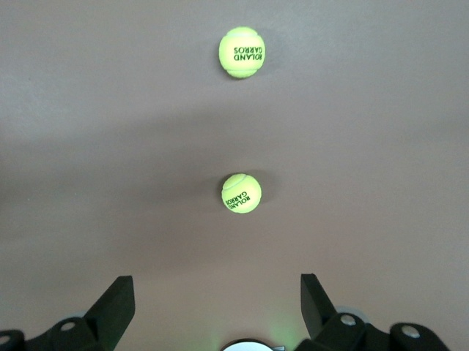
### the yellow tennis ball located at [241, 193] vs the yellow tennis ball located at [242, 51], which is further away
yellow tennis ball located at [241, 193]

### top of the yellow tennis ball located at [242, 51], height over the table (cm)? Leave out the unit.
6.2

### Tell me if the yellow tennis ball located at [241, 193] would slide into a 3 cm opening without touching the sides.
no

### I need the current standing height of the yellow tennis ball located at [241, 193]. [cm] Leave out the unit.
6.1

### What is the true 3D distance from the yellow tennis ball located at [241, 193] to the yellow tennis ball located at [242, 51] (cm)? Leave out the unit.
21.2

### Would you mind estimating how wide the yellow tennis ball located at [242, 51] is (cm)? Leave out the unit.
6.4

